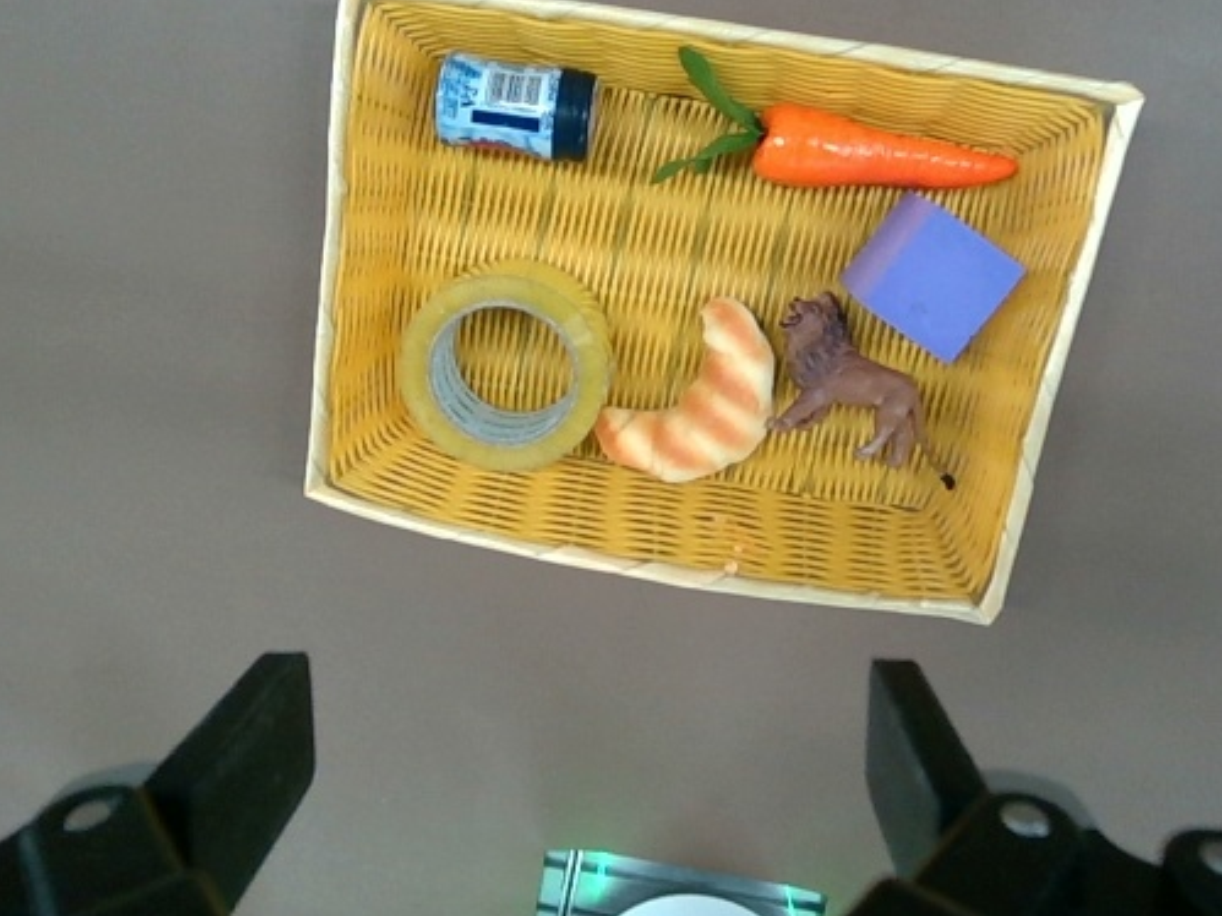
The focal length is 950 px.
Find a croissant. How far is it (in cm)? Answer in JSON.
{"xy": [691, 407], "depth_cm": 53.1}
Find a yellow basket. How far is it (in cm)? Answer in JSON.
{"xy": [728, 33], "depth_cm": 44.9}
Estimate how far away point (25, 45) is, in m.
0.529
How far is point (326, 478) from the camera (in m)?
0.519
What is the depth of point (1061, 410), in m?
0.551
